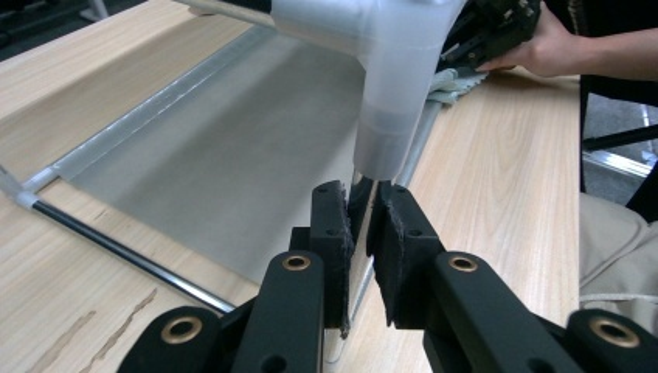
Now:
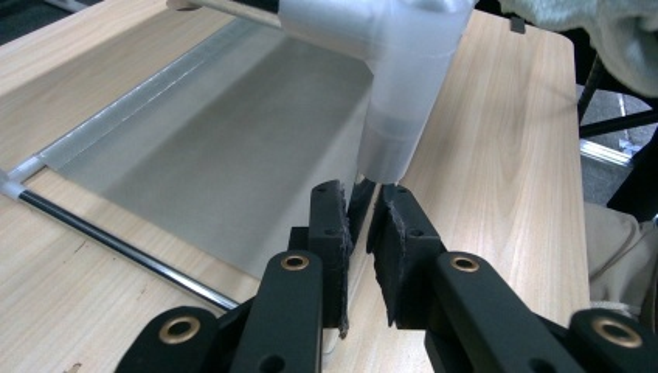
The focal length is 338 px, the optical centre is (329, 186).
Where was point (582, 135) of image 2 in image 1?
[600, 145]
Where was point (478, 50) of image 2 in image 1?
hidden
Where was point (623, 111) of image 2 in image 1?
[646, 122]
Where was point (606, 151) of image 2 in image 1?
[629, 163]
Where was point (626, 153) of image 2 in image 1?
[649, 165]
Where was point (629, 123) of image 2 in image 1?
[651, 134]
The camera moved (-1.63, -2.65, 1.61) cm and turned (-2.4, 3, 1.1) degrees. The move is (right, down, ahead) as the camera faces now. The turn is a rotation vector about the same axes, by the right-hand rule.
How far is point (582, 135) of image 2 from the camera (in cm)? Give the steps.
Match in image 1: (600, 145)
Lens distortion: small
Corrected for the turn = (600, 145) rotated by (2.4, -3, -1.1) degrees = (573, 128)
Shift in x = 573 − 582 = -9 px, too small to triangulate
Estimated depth ≈ 128.2 cm
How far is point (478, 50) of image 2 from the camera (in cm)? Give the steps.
Match in image 1: hidden, so can't triangulate
Estimated depth ≈ 45.1 cm
